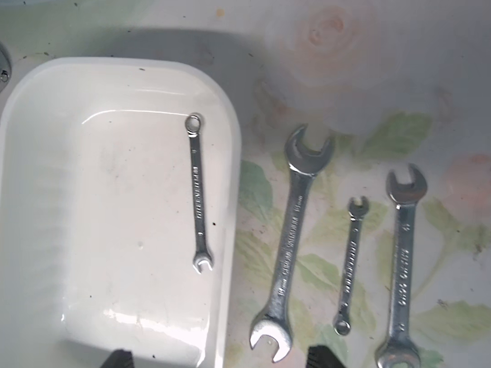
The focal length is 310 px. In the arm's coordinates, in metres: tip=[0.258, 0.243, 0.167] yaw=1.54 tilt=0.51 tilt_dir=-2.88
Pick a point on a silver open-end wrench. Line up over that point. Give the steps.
Silver open-end wrench: at (202, 259)
Going straight down, the gripper lands at: (242, 254)
Error right in the image ≈ -0.033 m
Error up in the image ≈ -0.004 m
Image right, in the arm's axes = (cos(yaw), sin(yaw)) = (cos(1.54), sin(1.54)) = (0.031, 1.000)
Image up, in the arm's axes = (-sin(yaw), cos(yaw)) = (-1.000, 0.031)
Move = error right × image right + error up × image up = -0.033 × (0.031, 1.000) + (-0.004) × (-1.000, 0.031) = (0.003, -0.033) m
Target = tip + move = (0.258, 0.243) + (0.003, -0.033) = (0.261, 0.210) m
Length of the move = √(0.003² + (-0.033)²) = 0.033 m
Already lined up (within 0.02 m)? 0.033 ≥ 0.02, so no
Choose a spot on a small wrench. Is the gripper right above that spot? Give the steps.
Small wrench: at (356, 210)
Going straight down, the gripper lands at: (242, 254)
Error right in the image ≈ 0.088 m
Error up in the image ≈ 0.035 m
Image right, in the arm's axes = (cos(yaw), sin(yaw)) = (cos(1.54), sin(1.54)) = (0.031, 1.000)
Image up, in the arm's axes = (-sin(yaw), cos(yaw)) = (-1.000, 0.031)
Move = error right × image right + error up × image up = 0.088 × (0.031, 1.000) + 0.035 × (-1.000, 0.031) = (-0.032, 0.089) m
Target = tip + move = (0.258, 0.243) + (-0.032, 0.089) = (0.226, 0.332) m
Length of the move = √((-0.032)² + 0.089²) = 0.095 m
Lined up (within 0.02 m)? 0.095 ≥ 0.02, so no
